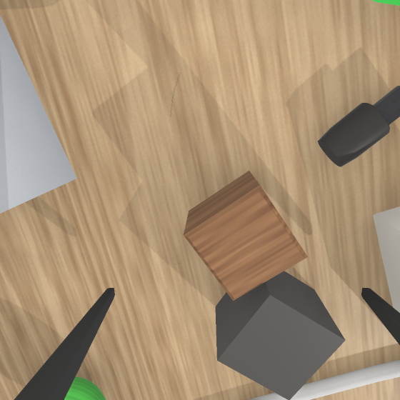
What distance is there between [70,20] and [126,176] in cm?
6.0

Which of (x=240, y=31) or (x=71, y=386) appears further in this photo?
(x=71, y=386)

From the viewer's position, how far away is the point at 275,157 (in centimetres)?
12.0

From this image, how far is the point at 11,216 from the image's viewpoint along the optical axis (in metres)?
0.130

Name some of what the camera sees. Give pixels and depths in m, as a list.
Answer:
- cube (241,236): 0.098 m
- plug (360,129): 0.104 m

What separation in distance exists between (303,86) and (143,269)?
10.0 centimetres

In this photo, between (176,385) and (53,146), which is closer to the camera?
(53,146)

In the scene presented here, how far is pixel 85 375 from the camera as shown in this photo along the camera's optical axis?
0.151 m

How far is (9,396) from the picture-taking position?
15.6 centimetres

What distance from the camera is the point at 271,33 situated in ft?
0.356

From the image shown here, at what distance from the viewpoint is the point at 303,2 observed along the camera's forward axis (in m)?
0.106

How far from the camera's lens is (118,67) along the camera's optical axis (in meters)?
0.113

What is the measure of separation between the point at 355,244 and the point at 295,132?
0.055 meters

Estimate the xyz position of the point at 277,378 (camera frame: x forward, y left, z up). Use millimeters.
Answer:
(109, -28, -65)

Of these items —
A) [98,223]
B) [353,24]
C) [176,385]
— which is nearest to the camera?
[353,24]

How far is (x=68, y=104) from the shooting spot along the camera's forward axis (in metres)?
0.117

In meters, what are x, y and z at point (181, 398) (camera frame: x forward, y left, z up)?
(0.153, 0.009, -0.101)

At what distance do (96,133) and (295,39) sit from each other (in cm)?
8.3
